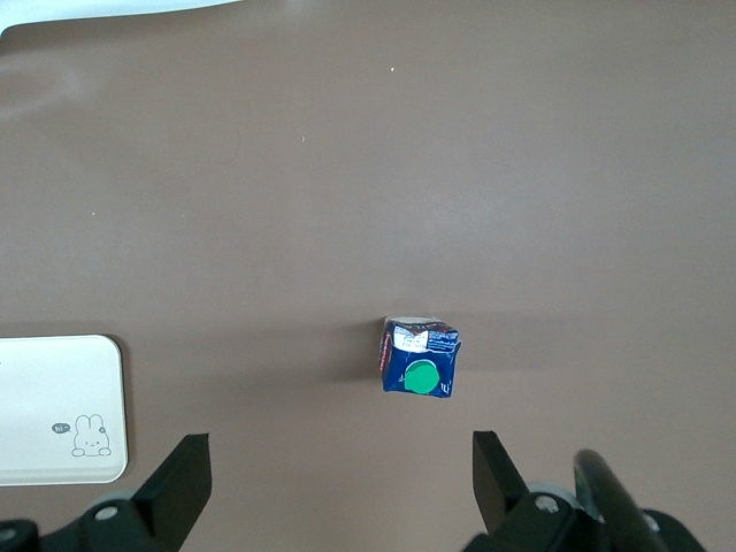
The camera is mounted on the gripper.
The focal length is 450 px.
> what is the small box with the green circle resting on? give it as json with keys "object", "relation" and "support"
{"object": "small blue box", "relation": "on", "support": "greyish-brown surface"}
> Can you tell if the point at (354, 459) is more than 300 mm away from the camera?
yes
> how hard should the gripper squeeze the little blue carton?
gently, so it doesn't crush
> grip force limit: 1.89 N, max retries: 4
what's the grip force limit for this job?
1.89 N
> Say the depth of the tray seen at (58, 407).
655 mm
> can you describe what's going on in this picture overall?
a dark gripper is reaching in from the bottom over a plain greyish-brown surface. there's a small blue box with a green circle on it, and a white rounded item with a bunny drawing at the left edge. most of the surface is empty.
